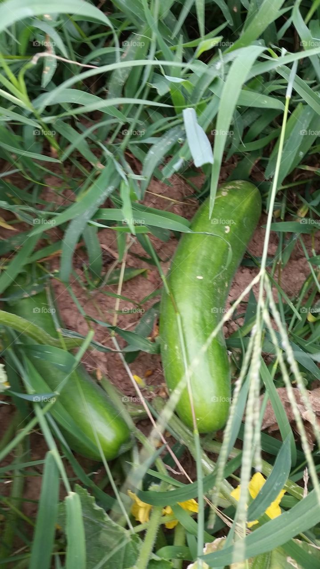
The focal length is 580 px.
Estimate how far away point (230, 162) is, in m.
0.578
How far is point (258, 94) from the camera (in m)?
0.480
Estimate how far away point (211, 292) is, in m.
0.501
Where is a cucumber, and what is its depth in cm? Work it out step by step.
Pixel: (205, 302)
Edges: (187, 423), (224, 184)
Size in the image = sqrt((224 - 187)**2 + (423 - 184)**2) = 242 px
Actual size ~ 20.8 cm
Depth = focal length * actual size / size in the image = 580 * 20.8 / 242 = 49.9 cm
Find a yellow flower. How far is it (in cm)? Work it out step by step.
Pixel: (254, 494)
Edges: (236, 486), (279, 515)
Size in the image = sqrt((279 - 236)**2 + (515 - 486)**2) = 52 px
Actual size ~ 3.9 cm
Depth = focal length * actual size / size in the image = 580 * 3.9 / 52 = 43.5 cm
